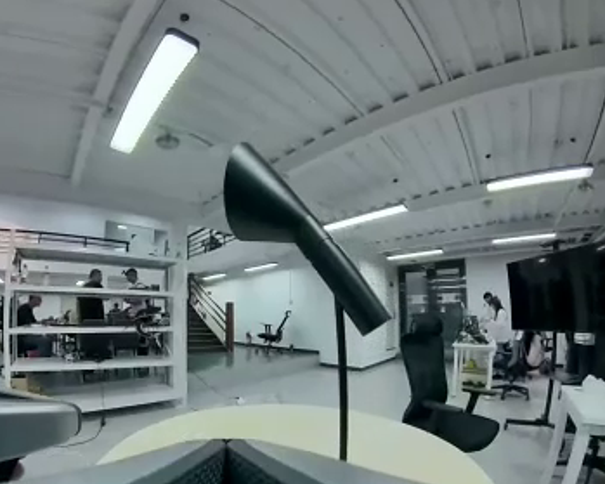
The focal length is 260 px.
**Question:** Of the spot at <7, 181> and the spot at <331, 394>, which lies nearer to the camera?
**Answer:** The spot at <7, 181>

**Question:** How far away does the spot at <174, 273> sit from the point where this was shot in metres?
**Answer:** 3.29 m

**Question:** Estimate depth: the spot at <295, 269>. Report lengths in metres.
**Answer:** 6.15 m

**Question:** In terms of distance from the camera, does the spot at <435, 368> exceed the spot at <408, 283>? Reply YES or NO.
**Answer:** NO

